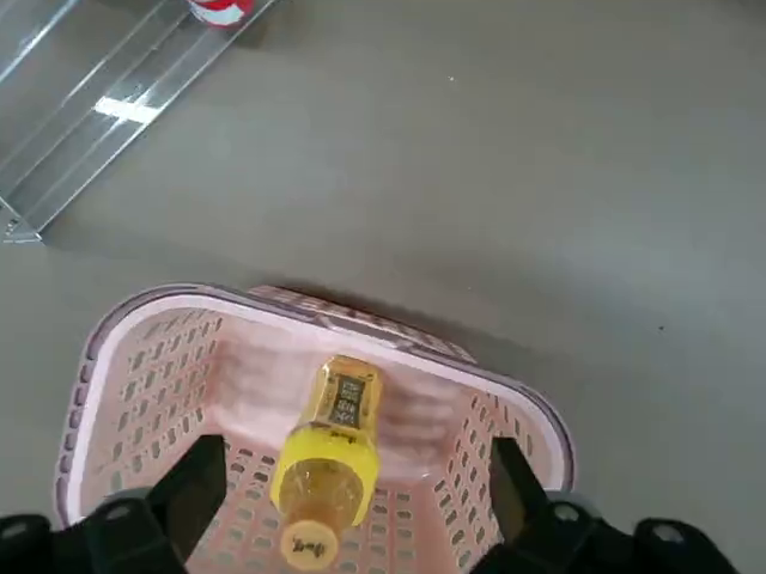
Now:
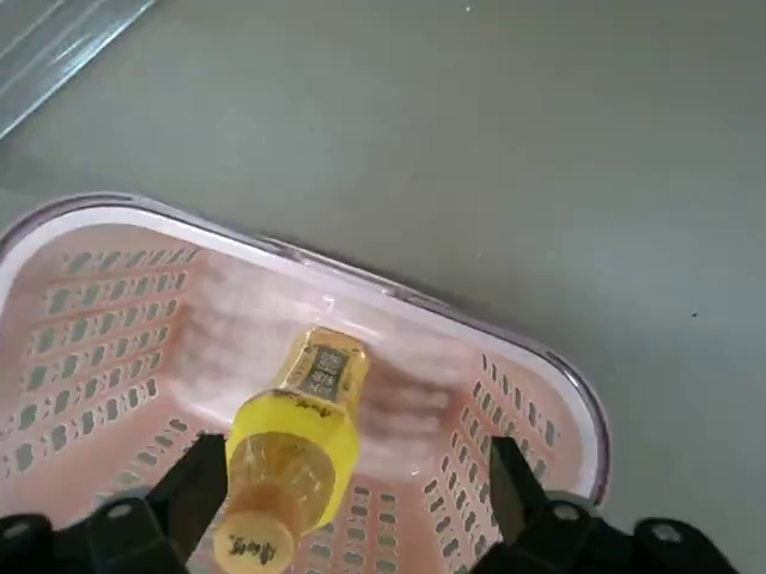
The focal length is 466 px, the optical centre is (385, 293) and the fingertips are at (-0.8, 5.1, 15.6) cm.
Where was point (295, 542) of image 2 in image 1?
[337, 540]
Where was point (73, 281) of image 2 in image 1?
[147, 344]
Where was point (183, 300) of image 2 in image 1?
[221, 339]
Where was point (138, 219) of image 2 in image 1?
[201, 303]
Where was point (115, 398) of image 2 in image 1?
[173, 427]
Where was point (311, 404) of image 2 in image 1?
[341, 433]
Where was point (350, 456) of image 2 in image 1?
[372, 470]
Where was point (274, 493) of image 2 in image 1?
[319, 505]
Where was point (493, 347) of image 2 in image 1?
[478, 386]
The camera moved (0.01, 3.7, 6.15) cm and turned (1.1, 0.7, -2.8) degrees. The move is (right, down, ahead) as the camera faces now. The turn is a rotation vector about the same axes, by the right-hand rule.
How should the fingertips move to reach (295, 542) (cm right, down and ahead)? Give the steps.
Match in image 1: (337, 540)
Lens distortion: small, but the shift is too small to rely on once the turn is undone
Depth ≈ 16.7 cm
Right of the camera = (x - centre x) * depth / focal length = (295 - 385) * 16.7 / 466 = -3.2 cm
Down from the camera = (y - centre y) * depth / focal length = (542 - 293) * 16.7 / 466 = 8.9 cm
From the fingertips = (right, down, depth) - fingertips = (-3.2, 8.9, 16.7) - (-0.8, 5.1, 15.6) = (-2.4, 3.8, 1.1) cm
If I closed now, would that point be between the fingertips? no
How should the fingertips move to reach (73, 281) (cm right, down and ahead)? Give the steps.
Match in image 1: (147, 344)
Lens distortion: small
With the camera's turn undone = (147, 344) rotated by (-1.1, -0.7, 2.8) degrees = (137, 341)
Disparity in x = 137 - 73 = 64 px
Pixels from centre = 137 - 385 = -248 px
Depth = (focal length * move right - pixels from centre * move ahead) / disparity = (466 * 0.01 - (-248) * 6.15) / 64 = (4.66 - (-1525.2)) / 64 = 1529.86 / 64 = 23.9 cm
Right of the camera ≈ -16.2 cm
Down from the camera ≈ -0.6 cm
From the fingertips = (right, down, depth) - fingertips = (-16.2, -0.6, 23.9) - (-0.8, 5.1, 15.6) = (-15.4, -5.7, 8.3) cm
If I closed now, would that point be between the fingertips? no
